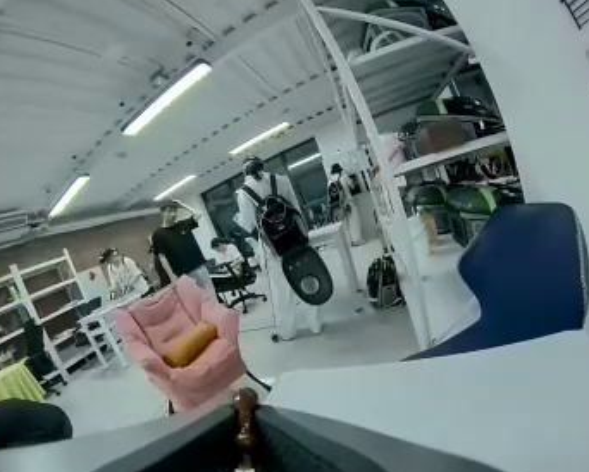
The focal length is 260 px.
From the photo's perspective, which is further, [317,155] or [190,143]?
[317,155]

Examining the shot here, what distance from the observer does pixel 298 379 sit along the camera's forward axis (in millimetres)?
517

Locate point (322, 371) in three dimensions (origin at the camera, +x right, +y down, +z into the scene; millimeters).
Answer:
(70, 292, 525)

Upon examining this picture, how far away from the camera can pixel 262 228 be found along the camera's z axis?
2.046 metres

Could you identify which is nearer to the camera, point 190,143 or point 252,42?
point 252,42

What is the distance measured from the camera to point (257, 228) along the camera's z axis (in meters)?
2.090

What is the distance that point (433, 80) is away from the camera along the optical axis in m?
1.368

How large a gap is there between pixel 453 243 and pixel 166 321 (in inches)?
71.58

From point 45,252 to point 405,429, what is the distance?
19.013 ft

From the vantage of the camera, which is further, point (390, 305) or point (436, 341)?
point (390, 305)

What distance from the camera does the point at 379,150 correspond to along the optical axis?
3.046 feet

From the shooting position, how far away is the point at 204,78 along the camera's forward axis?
2.976 m

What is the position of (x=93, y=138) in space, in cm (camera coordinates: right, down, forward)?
(-257.1, -141.0, 282.1)

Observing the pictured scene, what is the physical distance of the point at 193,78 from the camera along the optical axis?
7.455 ft

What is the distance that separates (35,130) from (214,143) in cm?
324.4

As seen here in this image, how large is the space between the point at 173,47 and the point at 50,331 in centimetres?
462.4

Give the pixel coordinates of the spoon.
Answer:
(245, 438)

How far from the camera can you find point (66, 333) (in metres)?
3.177
